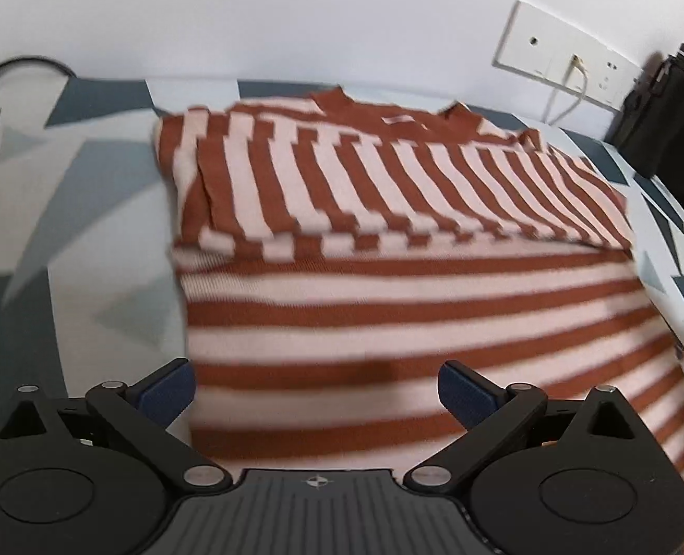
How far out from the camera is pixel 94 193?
0.22 meters

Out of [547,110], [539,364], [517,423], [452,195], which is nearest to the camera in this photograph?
[517,423]

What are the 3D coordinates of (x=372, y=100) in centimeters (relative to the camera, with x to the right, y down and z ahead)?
(3.3, -17.9, 36.5)

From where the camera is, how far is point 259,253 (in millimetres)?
205

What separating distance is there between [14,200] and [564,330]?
395 mm

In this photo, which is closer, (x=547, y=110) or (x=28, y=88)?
(x=28, y=88)

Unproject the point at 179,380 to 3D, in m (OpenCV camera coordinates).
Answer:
(-0.053, 0.035, 0.117)

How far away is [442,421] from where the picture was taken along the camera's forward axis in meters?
0.17

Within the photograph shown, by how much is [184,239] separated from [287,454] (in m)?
0.12

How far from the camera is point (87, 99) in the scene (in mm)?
281

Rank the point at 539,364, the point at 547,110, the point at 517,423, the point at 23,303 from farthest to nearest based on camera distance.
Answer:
the point at 547,110 → the point at 539,364 → the point at 23,303 → the point at 517,423

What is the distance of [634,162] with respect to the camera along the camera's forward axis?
0.50m

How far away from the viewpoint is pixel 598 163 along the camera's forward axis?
433 millimetres

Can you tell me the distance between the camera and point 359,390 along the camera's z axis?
6.94 inches

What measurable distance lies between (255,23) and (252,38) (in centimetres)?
1.7

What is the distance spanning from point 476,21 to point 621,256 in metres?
0.28

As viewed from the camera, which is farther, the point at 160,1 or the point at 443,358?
the point at 160,1

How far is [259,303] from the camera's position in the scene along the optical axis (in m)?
0.19

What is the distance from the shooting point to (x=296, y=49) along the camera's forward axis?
13.23 inches

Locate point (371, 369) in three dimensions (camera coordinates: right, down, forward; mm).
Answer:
(14, 44, 184)

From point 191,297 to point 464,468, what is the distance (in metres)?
0.16

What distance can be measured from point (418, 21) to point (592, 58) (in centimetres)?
25.7

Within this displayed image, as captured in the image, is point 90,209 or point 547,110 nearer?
point 90,209
